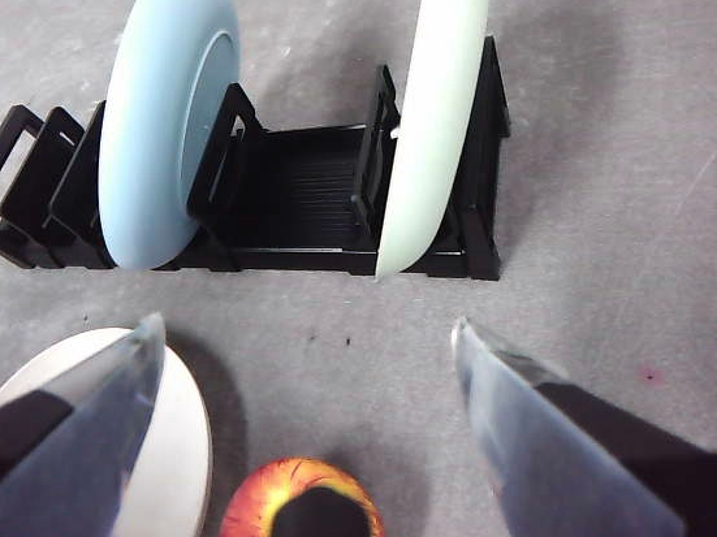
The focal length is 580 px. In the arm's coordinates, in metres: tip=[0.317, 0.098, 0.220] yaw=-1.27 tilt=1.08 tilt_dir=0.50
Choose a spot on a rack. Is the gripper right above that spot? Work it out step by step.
Rack: at (301, 193)
Going straight down, the gripper lands at: (453, 525)
Error right in the picture ~ -0.075 m
Error up in the picture ~ 0.221 m
Picture right, in the arm's axes = (cos(yaw), sin(yaw)) = (cos(-1.27), sin(-1.27)) = (0.296, -0.955)
Picture up, in the arm's axes = (-sin(yaw), cos(yaw)) = (0.955, 0.296)
Move = error right * picture right + error up * picture up = -0.075 * (0.296, -0.955) + 0.221 * (0.955, 0.296) = (0.189, 0.137) m
New position = tip + move = (0.317, 0.098) + (0.189, 0.137) = (0.506, 0.235) m
Length of the move = sqrt(0.189**2 + 0.137**2) = 0.233 m
Lined up (within 0.02 m)? 0.233 >= 0.02, so no
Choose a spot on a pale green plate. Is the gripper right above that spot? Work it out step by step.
Pale green plate: at (444, 82)
Going straight down, the gripper lands at: (453, 525)
Error right in the picture ~ 0.040 m
Error up in the picture ~ 0.116 m
Picture right, in the arm's axes = (cos(yaw), sin(yaw)) = (cos(-1.27), sin(-1.27)) = (0.296, -0.955)
Picture up, in the arm's axes = (-sin(yaw), cos(yaw)) = (0.955, 0.296)
Move = error right * picture right + error up * picture up = 0.040 * (0.296, -0.955) + 0.116 * (0.955, 0.296) = (0.123, -0.004) m
New position = tip + move = (0.317, 0.098) + (0.123, -0.004) = (0.440, 0.094) m
Length of the move = sqrt(0.123**2 + (-0.004)**2) = 0.123 m
Lined up (within 0.02 m)? 0.123 >= 0.02, so no
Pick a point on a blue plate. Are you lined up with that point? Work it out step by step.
Blue plate: at (164, 108)
Going straight down, the gripper lands at: (453, 525)
Error right in the picture ~ -0.092 m
Error up in the picture ~ 0.162 m
Picture right, in the arm's axes = (cos(yaw), sin(yaw)) = (cos(-1.27), sin(-1.27)) = (0.296, -0.955)
Picture up, in the arm's axes = (-sin(yaw), cos(yaw)) = (0.955, 0.296)
Move = error right * picture right + error up * picture up = -0.092 * (0.296, -0.955) + 0.162 * (0.955, 0.296) = (0.127, 0.136) m
New position = tip + move = (0.317, 0.098) + (0.127, 0.136) = (0.444, 0.234) m
Length of the move = sqrt(0.127**2 + 0.136**2) = 0.186 m
Lined up (within 0.02 m)? 0.186 >= 0.02, so no
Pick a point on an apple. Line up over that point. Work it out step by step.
Apple: at (301, 492)
Going straight down, the gripper lands at: (453, 525)
Error right in the picture ~ -0.058 m
Error up in the picture ~ 0.006 m
Picture right, in the arm's axes = (cos(yaw), sin(yaw)) = (cos(-1.27), sin(-1.27)) = (0.296, -0.955)
Picture up, in the arm's axes = (-sin(yaw), cos(yaw)) = (0.955, 0.296)
Move = error right * picture right + error up * picture up = -0.058 * (0.296, -0.955) + 0.006 * (0.955, 0.296) = (-0.011, 0.057) m
New position = tip + move = (0.317, 0.098) + (-0.011, 0.057) = (0.306, 0.155) m
Length of the move = sqrt((-0.011)**2 + 0.057**2) = 0.058 m
Lined up before moving (within 0.02 m)? 0.058 >= 0.02, so no
